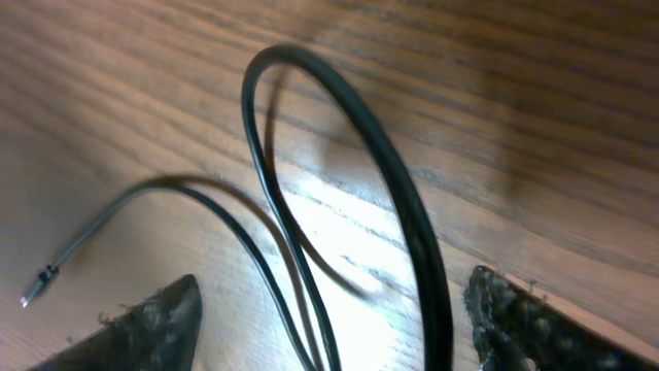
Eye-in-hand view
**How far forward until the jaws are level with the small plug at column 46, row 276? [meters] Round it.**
0.10 m

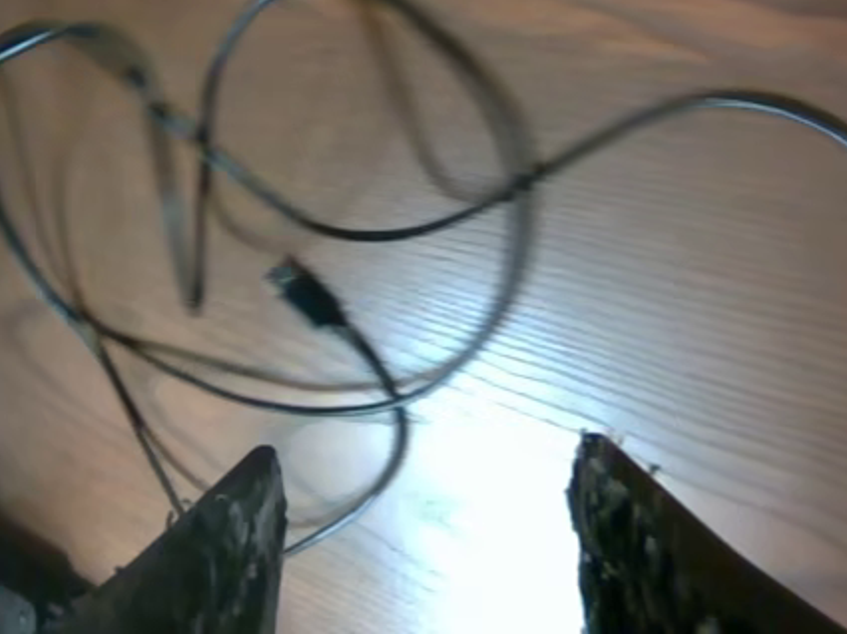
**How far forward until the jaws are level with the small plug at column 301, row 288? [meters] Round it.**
0.22 m

